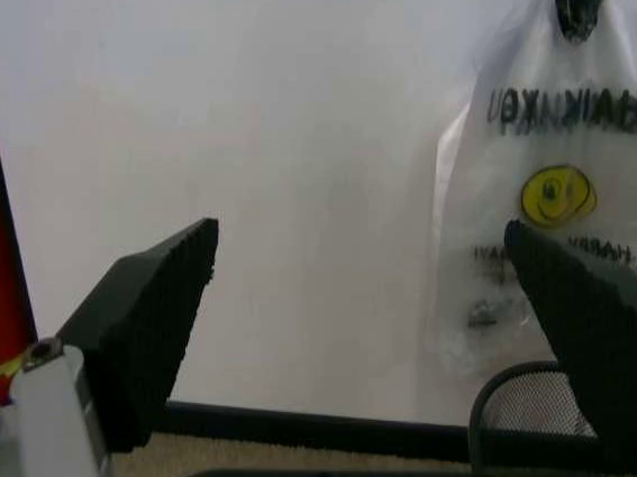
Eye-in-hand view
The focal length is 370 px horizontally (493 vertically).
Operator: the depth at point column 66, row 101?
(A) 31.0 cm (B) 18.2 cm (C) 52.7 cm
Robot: (C) 52.7 cm
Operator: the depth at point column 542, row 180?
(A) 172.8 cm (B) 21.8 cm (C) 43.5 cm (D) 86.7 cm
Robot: (C) 43.5 cm
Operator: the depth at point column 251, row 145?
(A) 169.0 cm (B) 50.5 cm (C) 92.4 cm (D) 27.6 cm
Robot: (B) 50.5 cm
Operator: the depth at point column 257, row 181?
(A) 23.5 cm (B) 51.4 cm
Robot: (B) 51.4 cm
